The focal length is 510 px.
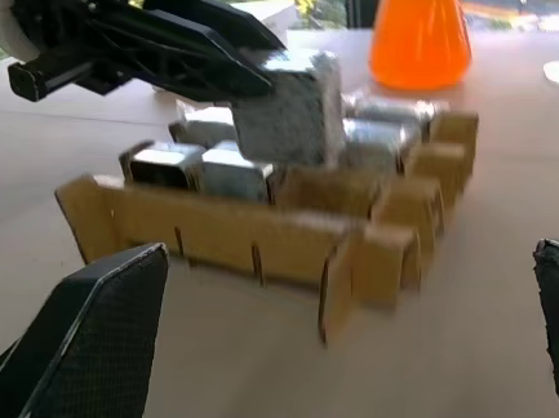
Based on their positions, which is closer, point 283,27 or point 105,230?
point 105,230

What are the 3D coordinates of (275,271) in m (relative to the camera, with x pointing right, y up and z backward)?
(-0.001, -0.029, -0.239)

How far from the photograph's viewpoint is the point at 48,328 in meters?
0.066

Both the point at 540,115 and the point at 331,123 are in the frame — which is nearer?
the point at 331,123

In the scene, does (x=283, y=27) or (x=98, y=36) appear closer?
(x=98, y=36)

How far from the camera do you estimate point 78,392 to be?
0.064m

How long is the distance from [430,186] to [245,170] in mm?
88

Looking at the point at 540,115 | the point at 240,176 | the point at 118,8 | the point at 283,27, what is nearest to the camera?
the point at 118,8

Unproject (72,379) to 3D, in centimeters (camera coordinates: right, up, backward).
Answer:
(-2.5, -2.1, -6.3)

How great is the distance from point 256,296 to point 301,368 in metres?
0.051

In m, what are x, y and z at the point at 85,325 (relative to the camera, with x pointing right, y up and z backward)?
(-0.025, -0.015, -0.067)

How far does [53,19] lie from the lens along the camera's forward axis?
0.208 metres

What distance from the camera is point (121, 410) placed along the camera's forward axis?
0.251 feet

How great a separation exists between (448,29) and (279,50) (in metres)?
0.292

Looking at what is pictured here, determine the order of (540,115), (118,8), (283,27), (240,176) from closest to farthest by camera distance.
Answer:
(118,8) → (240,176) → (540,115) → (283,27)

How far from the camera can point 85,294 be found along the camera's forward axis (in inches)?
2.84

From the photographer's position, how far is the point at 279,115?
211mm

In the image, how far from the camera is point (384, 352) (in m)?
0.193

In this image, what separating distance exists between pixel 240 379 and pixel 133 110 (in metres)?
0.367

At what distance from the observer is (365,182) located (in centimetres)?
24.3

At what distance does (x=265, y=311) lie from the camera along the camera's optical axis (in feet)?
0.737

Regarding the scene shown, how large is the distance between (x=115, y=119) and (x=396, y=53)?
266 millimetres

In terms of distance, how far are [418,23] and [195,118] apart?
0.830 feet
